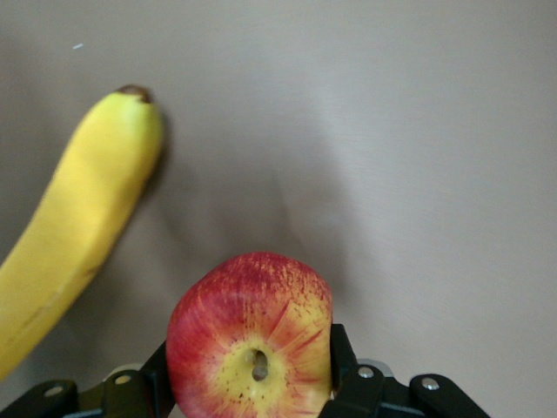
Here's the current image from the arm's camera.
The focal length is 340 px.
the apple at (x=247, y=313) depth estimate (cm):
11.9
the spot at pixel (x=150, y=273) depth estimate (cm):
20.9
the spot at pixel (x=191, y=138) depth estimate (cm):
19.6
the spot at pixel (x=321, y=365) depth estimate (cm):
11.9
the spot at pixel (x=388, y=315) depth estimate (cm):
20.4
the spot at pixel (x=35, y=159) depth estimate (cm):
20.4
